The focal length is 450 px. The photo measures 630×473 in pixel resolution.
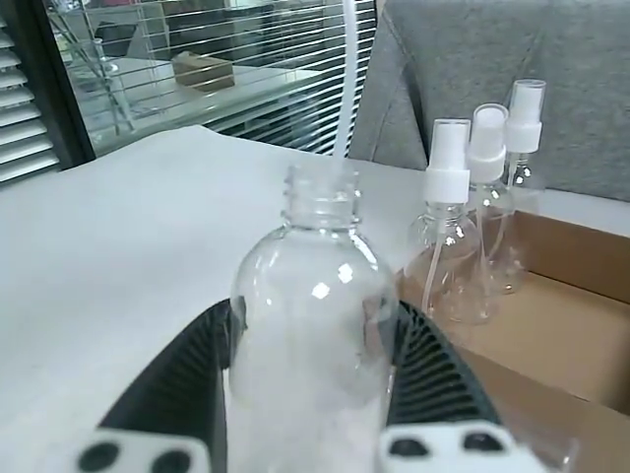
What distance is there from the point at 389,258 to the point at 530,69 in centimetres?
24.3

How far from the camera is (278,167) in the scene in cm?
62.4

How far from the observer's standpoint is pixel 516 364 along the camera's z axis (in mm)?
307

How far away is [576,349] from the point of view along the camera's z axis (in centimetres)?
31.0

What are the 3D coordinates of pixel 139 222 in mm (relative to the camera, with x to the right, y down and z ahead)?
(-197, -9, 519)

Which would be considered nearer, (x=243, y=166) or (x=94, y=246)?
(x=94, y=246)

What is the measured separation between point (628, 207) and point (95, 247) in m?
0.56

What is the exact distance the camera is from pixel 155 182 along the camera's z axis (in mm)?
616

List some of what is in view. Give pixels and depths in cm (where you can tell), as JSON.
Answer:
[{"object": "cardboard box", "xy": [591, 256], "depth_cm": 34.9}, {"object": "uncapped clear bottle", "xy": [310, 267]}, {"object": "thin dip tube", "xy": [349, 81]}]

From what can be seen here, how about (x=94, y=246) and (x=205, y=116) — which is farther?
(x=205, y=116)

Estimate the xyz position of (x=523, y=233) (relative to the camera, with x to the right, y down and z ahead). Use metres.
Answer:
(0.179, 0.003, 0.375)

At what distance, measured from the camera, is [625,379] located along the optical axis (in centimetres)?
28.4

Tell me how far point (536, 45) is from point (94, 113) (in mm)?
646

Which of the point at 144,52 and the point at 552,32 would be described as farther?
the point at 144,52

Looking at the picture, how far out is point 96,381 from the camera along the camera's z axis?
1.040 ft

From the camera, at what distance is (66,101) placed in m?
0.66

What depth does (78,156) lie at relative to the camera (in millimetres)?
695

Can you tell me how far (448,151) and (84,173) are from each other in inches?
23.68
